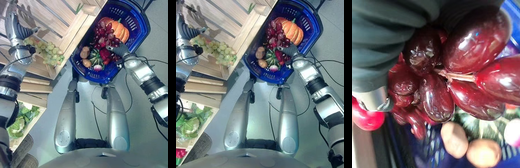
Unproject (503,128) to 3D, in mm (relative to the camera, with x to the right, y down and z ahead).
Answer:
(190, 123, 301)

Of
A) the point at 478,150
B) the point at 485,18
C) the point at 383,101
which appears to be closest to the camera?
the point at 485,18

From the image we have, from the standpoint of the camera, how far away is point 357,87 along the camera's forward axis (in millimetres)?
65

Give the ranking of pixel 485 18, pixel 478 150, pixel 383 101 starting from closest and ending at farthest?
pixel 485 18 < pixel 383 101 < pixel 478 150

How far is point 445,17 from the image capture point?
0.069 m

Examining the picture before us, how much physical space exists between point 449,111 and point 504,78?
1.69 inches

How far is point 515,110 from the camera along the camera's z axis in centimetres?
29.3

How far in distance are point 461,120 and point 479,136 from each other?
66mm

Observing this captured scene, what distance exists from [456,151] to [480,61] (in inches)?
11.33

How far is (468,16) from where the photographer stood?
62 millimetres

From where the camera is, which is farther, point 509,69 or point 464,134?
point 464,134

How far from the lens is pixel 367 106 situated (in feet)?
0.278

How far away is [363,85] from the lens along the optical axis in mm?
65

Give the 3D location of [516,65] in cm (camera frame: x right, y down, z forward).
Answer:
(4.5, -1.0, 6.2)

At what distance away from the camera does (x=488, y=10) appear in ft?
0.188

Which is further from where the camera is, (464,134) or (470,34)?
(464,134)

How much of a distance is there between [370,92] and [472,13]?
0.078 meters

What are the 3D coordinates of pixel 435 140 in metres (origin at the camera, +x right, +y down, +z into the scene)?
(0.000, 0.156, 0.295)

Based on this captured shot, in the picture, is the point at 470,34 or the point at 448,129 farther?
the point at 448,129

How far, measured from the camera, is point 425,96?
8.1 cm

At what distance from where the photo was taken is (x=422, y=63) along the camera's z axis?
73 mm

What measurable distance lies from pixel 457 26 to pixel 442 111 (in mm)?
58

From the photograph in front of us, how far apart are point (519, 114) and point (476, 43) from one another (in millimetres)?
323
